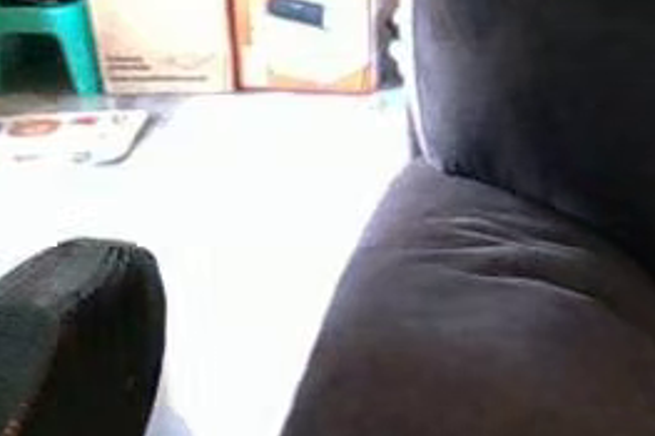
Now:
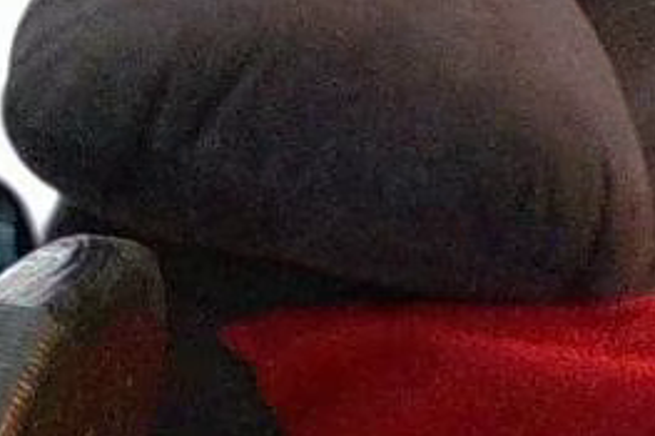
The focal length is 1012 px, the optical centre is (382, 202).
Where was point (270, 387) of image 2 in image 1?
out of view
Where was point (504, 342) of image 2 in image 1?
out of view
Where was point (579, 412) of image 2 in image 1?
out of view
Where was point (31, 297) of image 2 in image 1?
on the gripper
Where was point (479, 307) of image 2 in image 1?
out of view
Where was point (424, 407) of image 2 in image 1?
out of view
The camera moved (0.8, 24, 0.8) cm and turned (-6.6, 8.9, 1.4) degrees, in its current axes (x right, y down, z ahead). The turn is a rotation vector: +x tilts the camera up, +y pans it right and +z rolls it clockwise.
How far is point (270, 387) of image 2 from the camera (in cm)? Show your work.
Match in image 1: out of view, so can't triangulate
Depth ~ 41.1 cm
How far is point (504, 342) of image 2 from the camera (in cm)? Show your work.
Match in image 1: out of view, so can't triangulate
Depth ~ 36.4 cm
